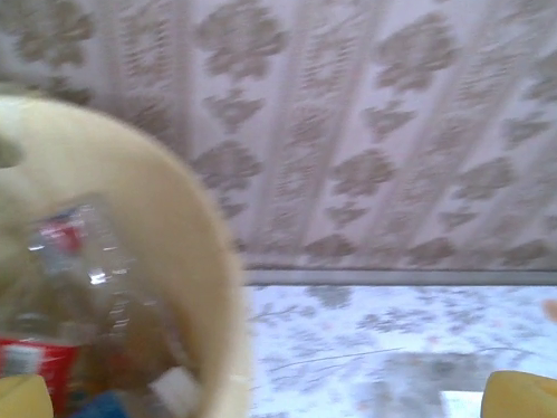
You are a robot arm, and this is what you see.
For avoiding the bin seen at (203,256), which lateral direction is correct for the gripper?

right

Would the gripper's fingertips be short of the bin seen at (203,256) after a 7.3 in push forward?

No.

